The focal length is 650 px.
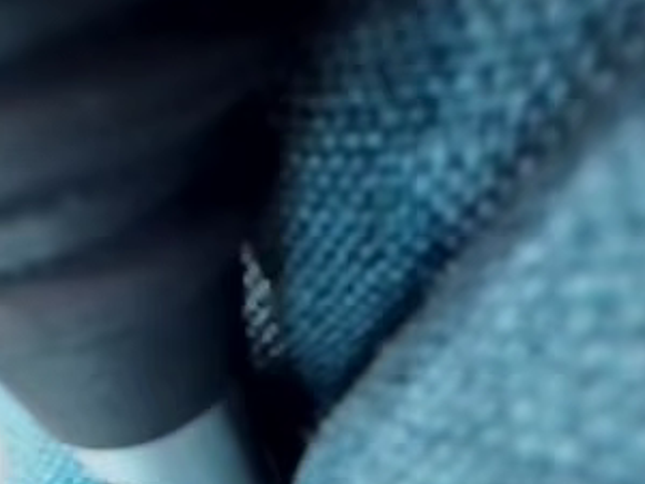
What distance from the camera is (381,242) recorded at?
0.07 metres

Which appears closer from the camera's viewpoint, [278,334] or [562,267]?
[562,267]

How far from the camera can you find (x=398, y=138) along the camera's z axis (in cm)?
6.9

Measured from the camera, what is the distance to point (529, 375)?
0.06 meters

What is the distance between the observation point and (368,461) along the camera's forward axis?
2.62 inches

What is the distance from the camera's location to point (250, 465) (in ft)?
0.28

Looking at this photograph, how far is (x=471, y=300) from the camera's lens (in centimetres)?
6.2

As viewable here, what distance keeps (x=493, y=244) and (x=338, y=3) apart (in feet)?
0.09

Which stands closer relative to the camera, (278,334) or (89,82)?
(89,82)

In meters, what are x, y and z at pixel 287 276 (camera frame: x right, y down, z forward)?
(-0.004, 0.004, 0.080)

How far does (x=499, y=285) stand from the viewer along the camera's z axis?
0.06 metres

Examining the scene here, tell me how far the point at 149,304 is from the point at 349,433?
2.6cm

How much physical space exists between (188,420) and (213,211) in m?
0.03

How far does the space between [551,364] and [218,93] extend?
0.04 m

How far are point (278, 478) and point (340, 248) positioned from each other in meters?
0.04

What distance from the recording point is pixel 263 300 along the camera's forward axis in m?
0.08

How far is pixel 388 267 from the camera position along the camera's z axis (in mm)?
73

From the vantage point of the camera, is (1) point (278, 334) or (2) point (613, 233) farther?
(1) point (278, 334)

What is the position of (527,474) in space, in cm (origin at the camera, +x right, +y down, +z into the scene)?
(1.7, 1.9, 5.4)

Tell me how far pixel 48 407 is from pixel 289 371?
0.03 meters

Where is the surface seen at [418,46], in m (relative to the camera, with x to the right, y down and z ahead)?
(0.009, -0.018, 0.067)
